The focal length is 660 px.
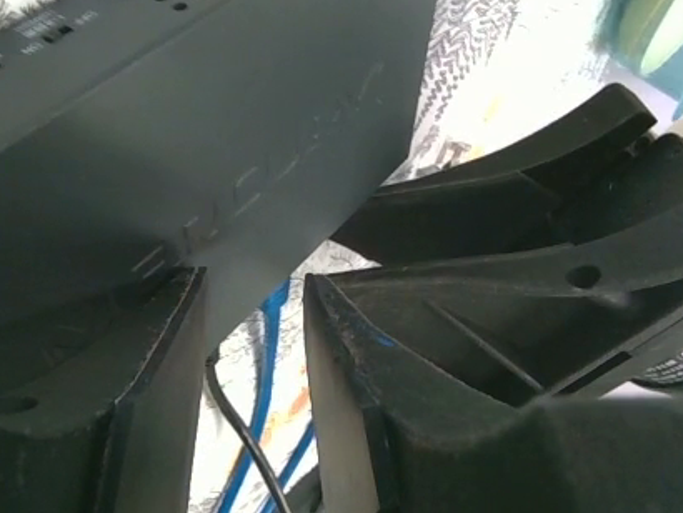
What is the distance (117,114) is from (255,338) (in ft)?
0.574

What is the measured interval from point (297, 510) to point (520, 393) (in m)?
0.303

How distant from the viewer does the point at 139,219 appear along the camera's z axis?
0.391ft

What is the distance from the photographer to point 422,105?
284 mm

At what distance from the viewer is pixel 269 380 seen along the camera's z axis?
0.972ft

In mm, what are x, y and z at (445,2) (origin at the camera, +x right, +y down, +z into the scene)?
(39, -96, 247)

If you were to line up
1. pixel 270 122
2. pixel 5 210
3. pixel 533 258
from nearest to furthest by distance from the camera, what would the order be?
1. pixel 5 210
2. pixel 270 122
3. pixel 533 258

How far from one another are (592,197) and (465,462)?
0.210 metres

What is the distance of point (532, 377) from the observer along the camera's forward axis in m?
0.226

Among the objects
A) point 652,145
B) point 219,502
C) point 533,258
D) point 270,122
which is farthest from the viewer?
point 219,502

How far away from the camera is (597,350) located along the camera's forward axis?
212mm

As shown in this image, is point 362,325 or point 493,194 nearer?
point 362,325

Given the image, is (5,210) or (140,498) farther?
(5,210)

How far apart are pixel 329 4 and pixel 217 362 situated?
0.499 ft

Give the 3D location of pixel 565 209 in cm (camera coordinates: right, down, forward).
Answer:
(7.9, -1.7, 24.3)

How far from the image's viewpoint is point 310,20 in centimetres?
13.4

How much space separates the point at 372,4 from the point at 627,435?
0.136 m

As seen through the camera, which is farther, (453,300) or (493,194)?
(493,194)

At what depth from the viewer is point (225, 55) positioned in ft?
0.381

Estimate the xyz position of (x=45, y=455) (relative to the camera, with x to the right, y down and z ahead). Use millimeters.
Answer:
(-20, 14, 44)

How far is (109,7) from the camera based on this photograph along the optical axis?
10.4 centimetres

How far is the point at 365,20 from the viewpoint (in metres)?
0.154

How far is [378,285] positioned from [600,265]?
0.064 meters
